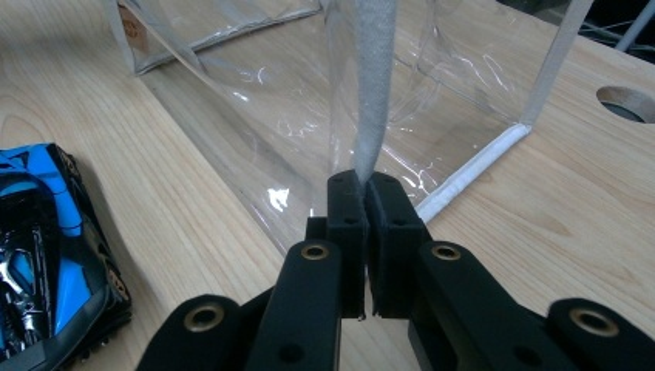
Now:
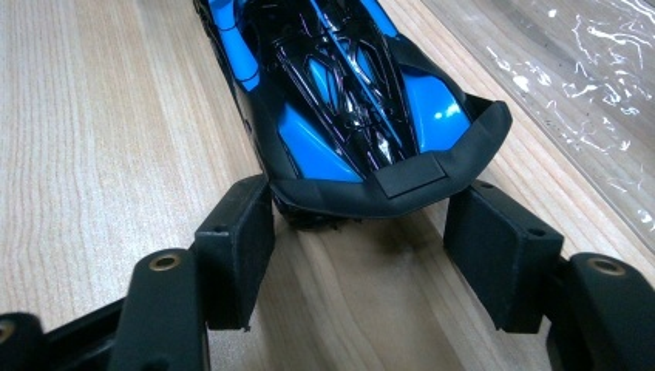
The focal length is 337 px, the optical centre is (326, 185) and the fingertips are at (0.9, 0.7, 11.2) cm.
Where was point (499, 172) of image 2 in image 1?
[208, 259]
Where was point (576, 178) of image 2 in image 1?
[265, 250]
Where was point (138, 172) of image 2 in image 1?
out of view
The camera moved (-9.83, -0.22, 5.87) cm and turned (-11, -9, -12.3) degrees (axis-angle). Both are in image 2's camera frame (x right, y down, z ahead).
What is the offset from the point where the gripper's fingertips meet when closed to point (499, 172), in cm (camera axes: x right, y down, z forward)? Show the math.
Match in image 1: (208, 259)
Lens distortion: small
With the camera's turn undone = (208, 259) rotated by (11, 9, 12.3) degrees = (261, 172)
Shift in x = 261 - 499 = -238 px
Pixels from centre = 261 - 326 = -65 px
Depth = (focal length * move right - pixels from centre * move ahead) / shift = (337 * (-9.83) - (-65) * 5.87) / (-238) = (-3312.71 - (-381.55)) / (-238) = -2931.16 / (-238) = 12.3 cm
Right of the camera = (x - centre x) * depth / focal length = (499 - 326) * 12.3 / 337 = 6.3 cm
Down from the camera = (y - centre y) * depth / focal length = (172 - 185) * 12.3 / 337 = -0.5 cm
Offset = (right, down, depth) - fingertips = (6.3, -0.5, 12.3) - (0.9, 0.7, 11.2) = (5.4, -1.2, 1.1) cm
Between the fingers? no
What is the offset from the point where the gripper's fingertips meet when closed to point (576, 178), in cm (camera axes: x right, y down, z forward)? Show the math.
Match in image 1: (265, 250)
Lens distortion: small
With the camera's turn undone = (265, 250) rotated by (11, 9, 12.3) degrees = (314, 176)
Shift in x = 314 - 576 = -262 px
Pixels from centre = 314 - 326 = -12 px
Depth = (focal length * move right - pixels from centre * move ahead) / shift = (337 * (-9.83) - (-12) * 5.87) / (-262) = (-3312.71 - (-70.44)) / (-262) = -3242.27 / (-262) = 12.4 cm
Right of the camera = (x - centre x) * depth / focal length = (576 - 326) * 12.4 / 337 = 9.2 cm
Down from the camera = (y - centre y) * depth / focal length = (178 - 185) * 12.4 / 337 = -0.3 cm
Offset = (right, down, depth) - fingertips = (9.2, -0.3, 12.4) - (0.9, 0.7, 11.2) = (8.3, -1.0, 1.2) cm
Between the fingers? no
